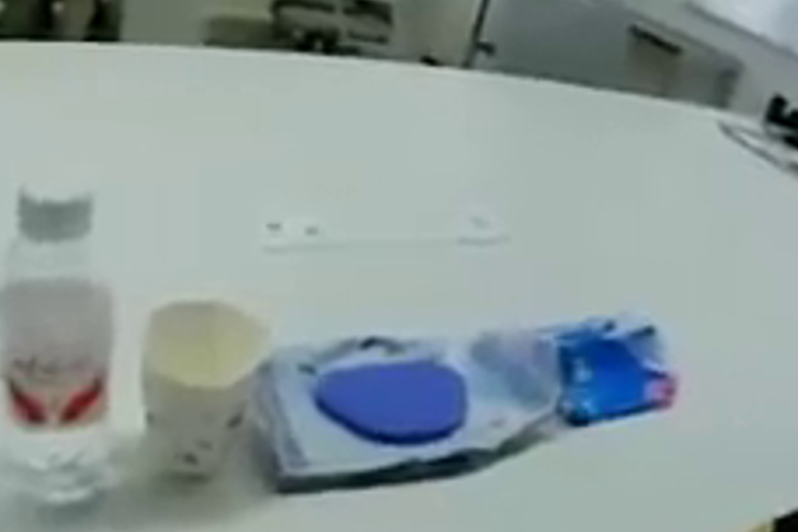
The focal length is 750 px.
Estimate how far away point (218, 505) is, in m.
0.396
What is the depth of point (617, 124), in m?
1.301
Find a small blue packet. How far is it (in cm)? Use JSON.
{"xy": [614, 369], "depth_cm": 58.1}
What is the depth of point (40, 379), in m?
0.315
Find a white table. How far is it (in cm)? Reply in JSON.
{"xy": [358, 215], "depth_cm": 74.5}
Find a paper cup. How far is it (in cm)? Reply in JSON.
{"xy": [201, 390], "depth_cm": 36.1}
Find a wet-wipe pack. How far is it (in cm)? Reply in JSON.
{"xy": [386, 404], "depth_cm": 48.6}
